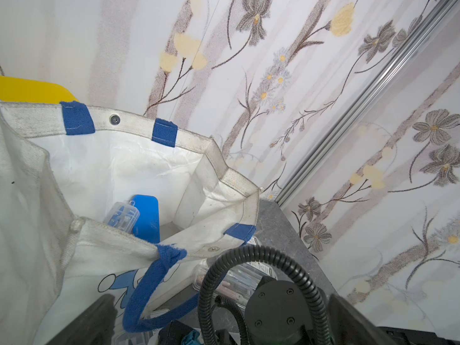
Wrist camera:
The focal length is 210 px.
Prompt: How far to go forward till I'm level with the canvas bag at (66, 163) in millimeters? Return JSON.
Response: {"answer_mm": 160}

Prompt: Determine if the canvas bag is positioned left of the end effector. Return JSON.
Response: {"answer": true}

